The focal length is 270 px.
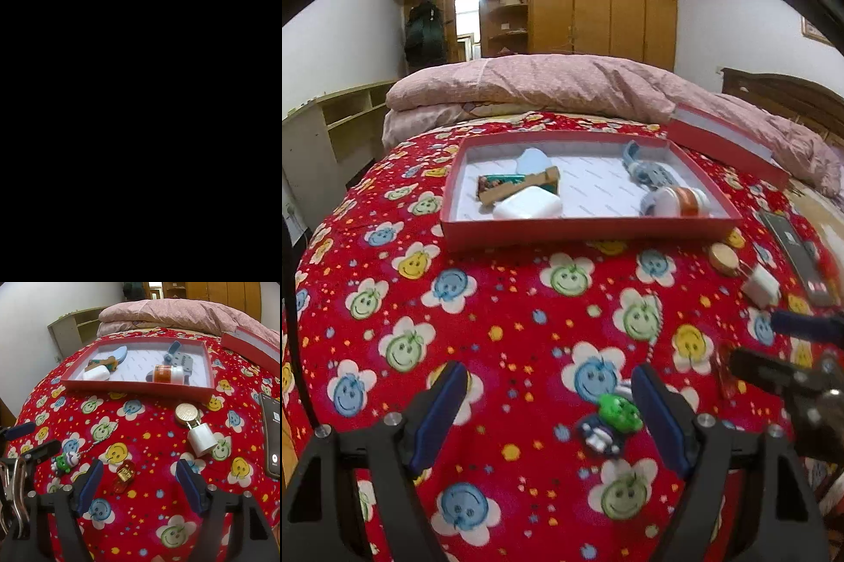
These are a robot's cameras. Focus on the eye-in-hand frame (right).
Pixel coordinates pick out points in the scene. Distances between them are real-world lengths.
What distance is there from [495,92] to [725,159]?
612 mm

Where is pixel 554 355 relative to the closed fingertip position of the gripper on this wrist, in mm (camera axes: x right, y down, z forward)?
(3, 4, 29)

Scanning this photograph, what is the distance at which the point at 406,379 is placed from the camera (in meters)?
0.136

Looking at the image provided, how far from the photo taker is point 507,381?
145 millimetres

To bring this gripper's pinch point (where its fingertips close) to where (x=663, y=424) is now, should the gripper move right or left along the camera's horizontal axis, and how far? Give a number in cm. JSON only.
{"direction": "right", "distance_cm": 4.3}

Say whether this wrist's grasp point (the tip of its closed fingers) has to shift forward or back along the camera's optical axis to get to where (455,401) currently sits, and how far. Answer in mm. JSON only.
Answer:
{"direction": "back", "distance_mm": 35}

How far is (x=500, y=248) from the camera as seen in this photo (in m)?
0.206

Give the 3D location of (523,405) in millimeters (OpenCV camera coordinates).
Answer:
(-22, 70, 137)

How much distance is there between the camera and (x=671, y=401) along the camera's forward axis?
0.083m

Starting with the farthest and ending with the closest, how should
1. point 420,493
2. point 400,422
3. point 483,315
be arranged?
point 483,315
point 420,493
point 400,422

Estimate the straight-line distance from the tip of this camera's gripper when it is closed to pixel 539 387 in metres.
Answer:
0.026

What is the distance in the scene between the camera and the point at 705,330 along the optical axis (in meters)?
0.175

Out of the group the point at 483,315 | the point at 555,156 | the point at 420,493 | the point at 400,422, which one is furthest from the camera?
the point at 555,156

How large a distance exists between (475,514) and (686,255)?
0.822ft

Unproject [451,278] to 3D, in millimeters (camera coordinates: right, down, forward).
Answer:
(-83, -3, 186)

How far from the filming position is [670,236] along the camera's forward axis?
22.5 centimetres

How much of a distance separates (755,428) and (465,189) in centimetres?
33.6

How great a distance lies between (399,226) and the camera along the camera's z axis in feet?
0.707

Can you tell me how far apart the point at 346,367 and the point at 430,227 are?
0.139 meters

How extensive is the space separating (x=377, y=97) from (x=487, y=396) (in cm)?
203.6

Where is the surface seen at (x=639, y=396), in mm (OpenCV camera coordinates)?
(33, 49, 102)

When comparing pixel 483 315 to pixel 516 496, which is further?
pixel 483 315

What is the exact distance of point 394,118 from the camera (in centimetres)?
59.7

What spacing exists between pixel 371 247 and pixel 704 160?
517mm

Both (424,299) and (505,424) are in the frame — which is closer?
(505,424)

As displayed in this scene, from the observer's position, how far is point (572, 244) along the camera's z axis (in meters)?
0.214

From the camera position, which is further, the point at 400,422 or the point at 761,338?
the point at 761,338
